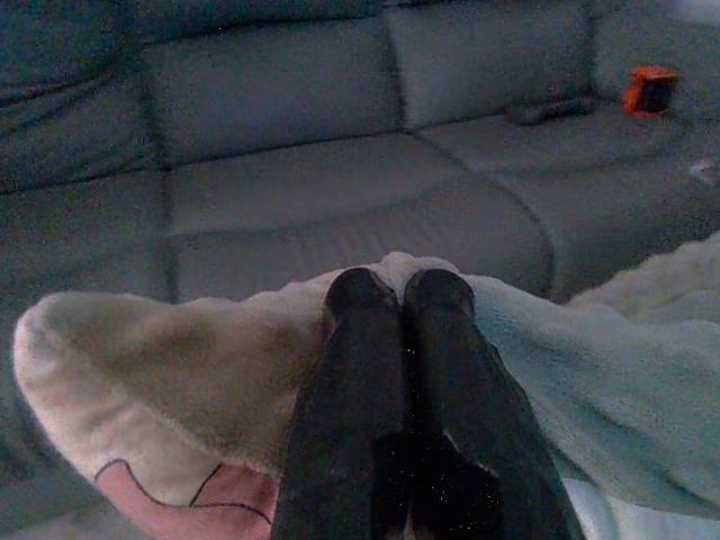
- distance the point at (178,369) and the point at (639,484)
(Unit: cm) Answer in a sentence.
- Measured in 3D, the distance from the point at (178,369) to the point at (639,484) is 9.3 cm.
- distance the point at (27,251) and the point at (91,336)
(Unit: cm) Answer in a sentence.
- Measured in 3D, the distance from the point at (27,251) to the point at (91,336) is 69.8 cm.
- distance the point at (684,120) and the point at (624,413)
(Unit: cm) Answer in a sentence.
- Measured in 3D, the distance from the point at (684,120) to the point at (624,413) is 109.2 cm.
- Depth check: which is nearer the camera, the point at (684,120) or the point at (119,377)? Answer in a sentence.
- Of the point at (684,120) and the point at (119,377), nearest the camera position is the point at (119,377).
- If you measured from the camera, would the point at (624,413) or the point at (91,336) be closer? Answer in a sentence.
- Comparing the point at (624,413) with the point at (91,336), the nearer to the camera is the point at (91,336).
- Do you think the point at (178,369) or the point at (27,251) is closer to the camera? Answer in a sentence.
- Of the point at (178,369) and the point at (27,251), the camera is closer to the point at (178,369).
